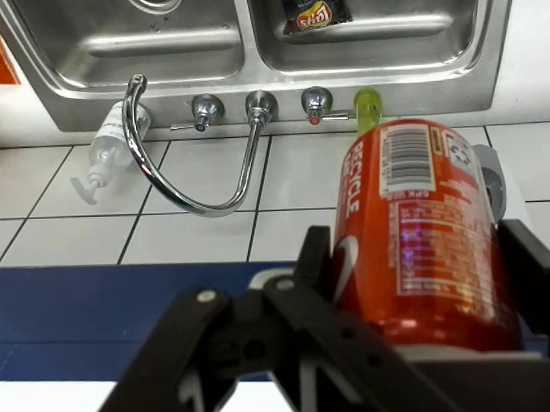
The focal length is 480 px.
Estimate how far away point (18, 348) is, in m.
0.26
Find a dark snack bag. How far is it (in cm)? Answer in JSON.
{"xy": [313, 7], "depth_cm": 83.4}
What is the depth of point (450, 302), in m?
0.12
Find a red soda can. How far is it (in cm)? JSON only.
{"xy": [425, 228], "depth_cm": 13.7}
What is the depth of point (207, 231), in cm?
78.0
